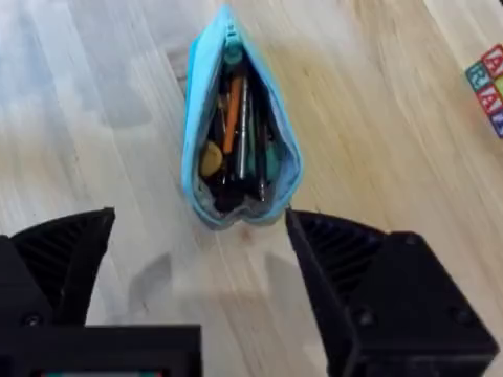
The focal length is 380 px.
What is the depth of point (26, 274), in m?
0.126
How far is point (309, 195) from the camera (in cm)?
42.0
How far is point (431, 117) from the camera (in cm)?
43.7
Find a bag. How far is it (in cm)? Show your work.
Location: (223, 37)
Edges: (242, 28), (242, 219)
Span in pixels = 219 - 28 = 191 px
Physical span ≈ 18.3 cm
Distance from the camera = focal length · physical span / span in pixels = 380 · 18.3 / 191 = 36.4 cm
